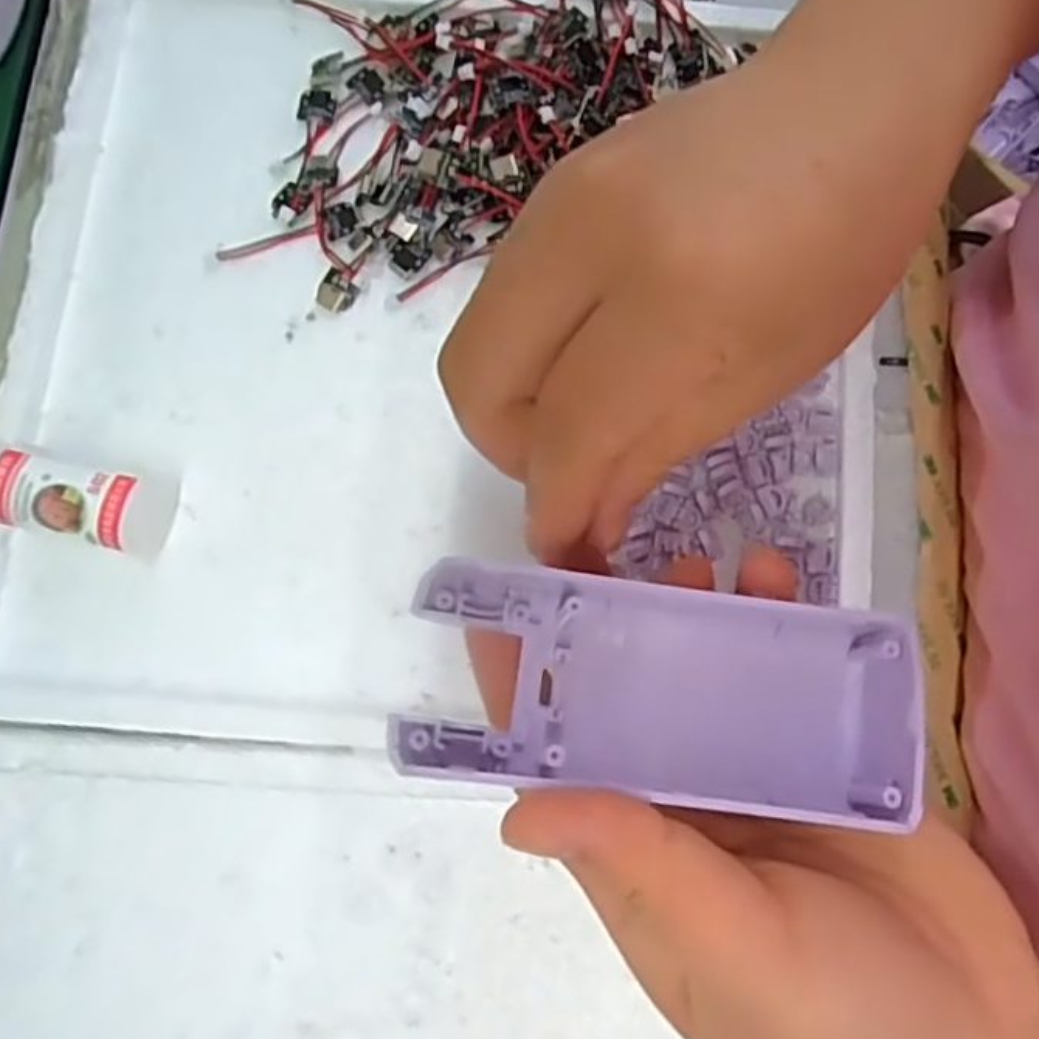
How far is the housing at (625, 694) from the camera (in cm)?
19.1
